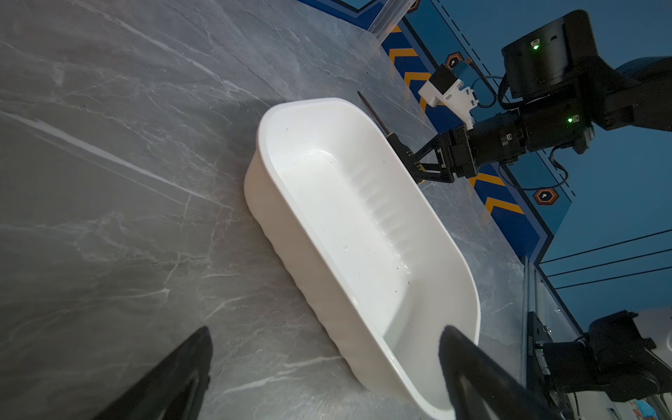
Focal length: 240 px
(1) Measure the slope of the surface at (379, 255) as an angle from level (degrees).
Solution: 1
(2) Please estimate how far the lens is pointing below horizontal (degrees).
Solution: 43
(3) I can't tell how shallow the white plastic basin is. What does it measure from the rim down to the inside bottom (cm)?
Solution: 6.4
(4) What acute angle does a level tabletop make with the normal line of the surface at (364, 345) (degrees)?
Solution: 9
